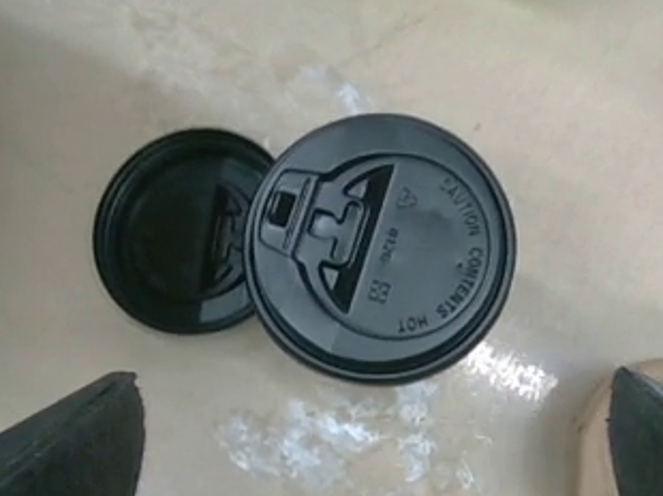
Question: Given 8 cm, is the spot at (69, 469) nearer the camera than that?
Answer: nope

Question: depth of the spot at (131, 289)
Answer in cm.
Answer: Around 37.3 cm.

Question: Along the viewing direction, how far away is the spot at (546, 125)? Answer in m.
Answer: The camera is 0.390 m from the spot at (546, 125).

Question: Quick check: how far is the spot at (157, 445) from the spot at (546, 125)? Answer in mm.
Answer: About 230 mm, straight-line.

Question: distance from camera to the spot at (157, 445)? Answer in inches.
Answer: Maybe 14.8 in.

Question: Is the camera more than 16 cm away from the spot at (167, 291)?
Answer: yep

